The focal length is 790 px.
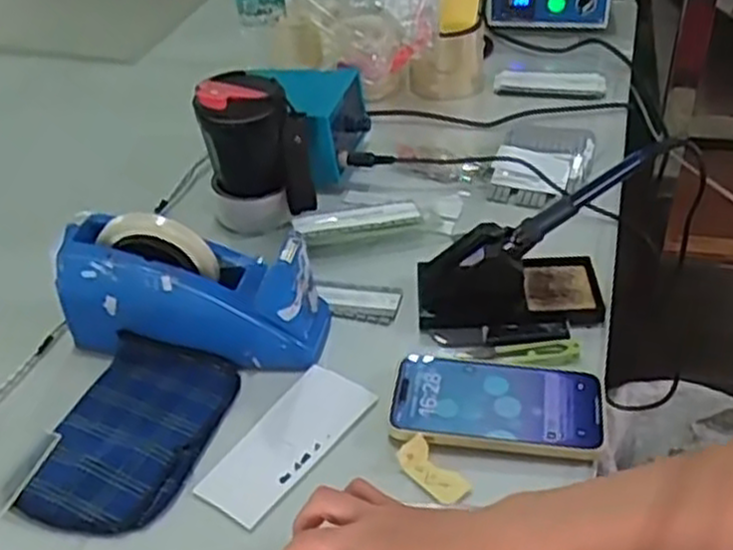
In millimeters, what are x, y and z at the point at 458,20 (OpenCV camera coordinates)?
(113, -313, 967)

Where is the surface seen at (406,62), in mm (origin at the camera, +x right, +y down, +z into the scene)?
(49, -259, 959)

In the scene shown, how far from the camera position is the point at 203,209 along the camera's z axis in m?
0.85

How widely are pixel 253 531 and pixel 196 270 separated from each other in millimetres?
215

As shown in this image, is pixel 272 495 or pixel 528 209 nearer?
pixel 272 495

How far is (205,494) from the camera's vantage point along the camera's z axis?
1.882 ft

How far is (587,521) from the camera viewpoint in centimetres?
45.3

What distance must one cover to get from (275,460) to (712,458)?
0.31 meters

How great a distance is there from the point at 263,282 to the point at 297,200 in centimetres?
18.1

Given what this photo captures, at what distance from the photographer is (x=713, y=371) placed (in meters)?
1.61

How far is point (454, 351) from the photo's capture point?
68.0cm

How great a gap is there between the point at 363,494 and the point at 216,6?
740mm

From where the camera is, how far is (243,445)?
0.61 m

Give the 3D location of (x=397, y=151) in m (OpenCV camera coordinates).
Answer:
(0.038, -0.148, 0.950)

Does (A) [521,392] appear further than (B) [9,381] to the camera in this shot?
No

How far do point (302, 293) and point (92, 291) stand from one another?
17.1cm

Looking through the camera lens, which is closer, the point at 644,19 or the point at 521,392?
the point at 521,392

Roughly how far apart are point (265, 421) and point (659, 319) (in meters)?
1.09

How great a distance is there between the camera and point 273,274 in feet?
2.09

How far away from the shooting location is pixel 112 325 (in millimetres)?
668

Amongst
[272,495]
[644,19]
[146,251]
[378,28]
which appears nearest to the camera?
[272,495]

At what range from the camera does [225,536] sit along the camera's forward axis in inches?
21.73

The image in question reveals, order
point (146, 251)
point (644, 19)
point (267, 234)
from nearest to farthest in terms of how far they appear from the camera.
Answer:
point (146, 251) < point (267, 234) < point (644, 19)
